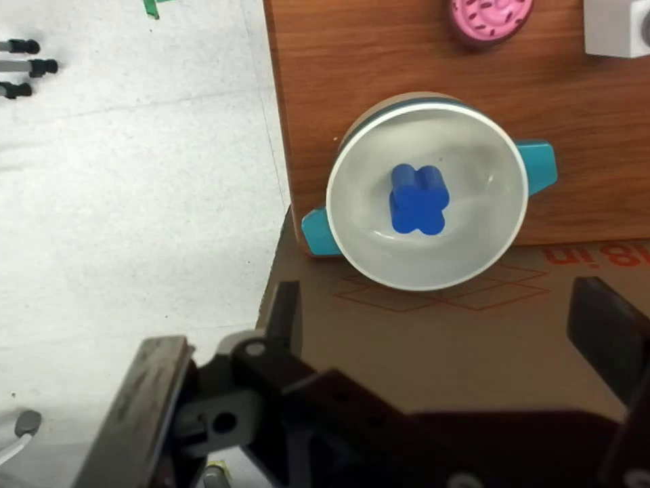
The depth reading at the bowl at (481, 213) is 34cm.
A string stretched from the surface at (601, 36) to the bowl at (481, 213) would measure 13cm.
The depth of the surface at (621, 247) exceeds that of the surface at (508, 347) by 9cm.
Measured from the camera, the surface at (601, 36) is 29cm away.
